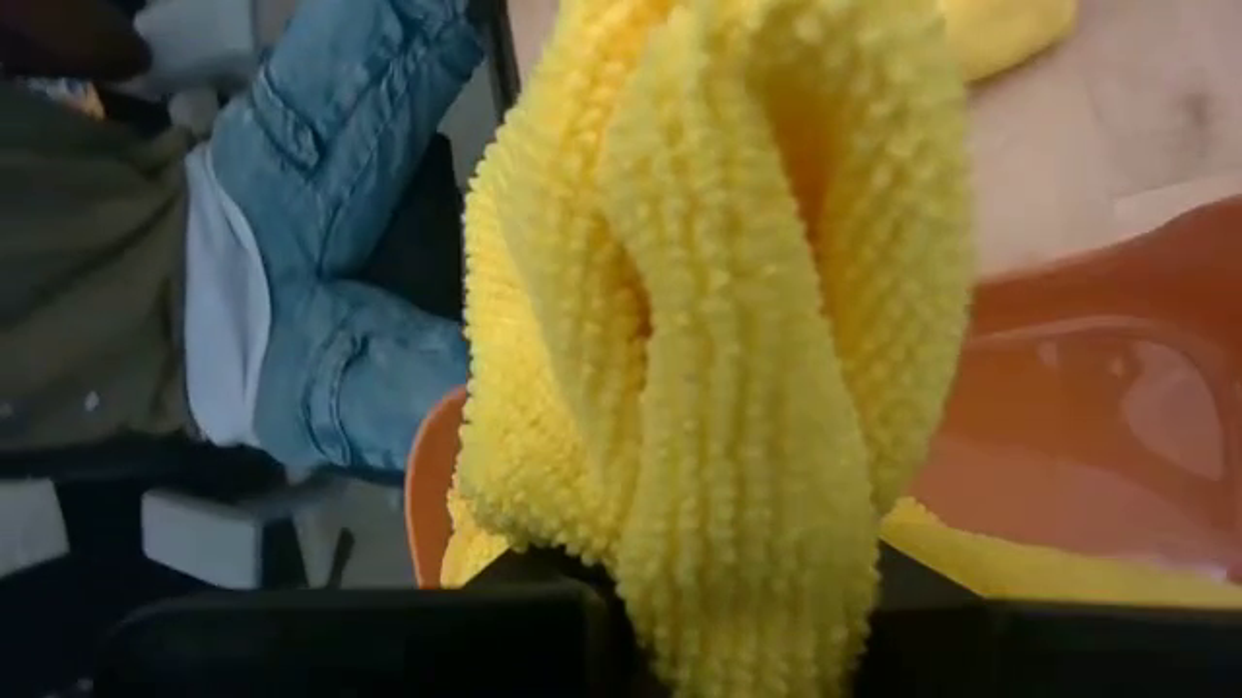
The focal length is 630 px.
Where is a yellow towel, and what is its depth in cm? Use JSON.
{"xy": [719, 241], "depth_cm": 5.8}
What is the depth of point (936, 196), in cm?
6.2
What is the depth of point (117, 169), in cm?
67.1
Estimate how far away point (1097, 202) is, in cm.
21.3
